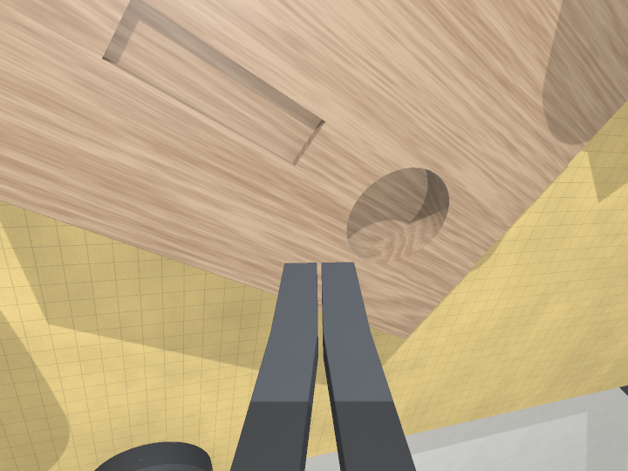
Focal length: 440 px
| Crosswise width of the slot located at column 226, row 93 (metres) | 0.019 |
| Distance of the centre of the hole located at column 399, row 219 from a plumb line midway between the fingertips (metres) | 0.061 |
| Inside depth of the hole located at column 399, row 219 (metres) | 0.018 |
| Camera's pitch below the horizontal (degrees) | 51 |
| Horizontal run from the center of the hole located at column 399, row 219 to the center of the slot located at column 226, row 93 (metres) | 0.087 |
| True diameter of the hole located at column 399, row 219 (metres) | 0.047 |
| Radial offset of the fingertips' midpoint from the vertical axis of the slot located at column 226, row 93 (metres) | 0.031 |
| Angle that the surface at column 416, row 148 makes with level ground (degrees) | 0 |
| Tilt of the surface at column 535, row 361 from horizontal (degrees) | 0 |
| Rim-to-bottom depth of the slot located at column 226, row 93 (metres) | 0.003 |
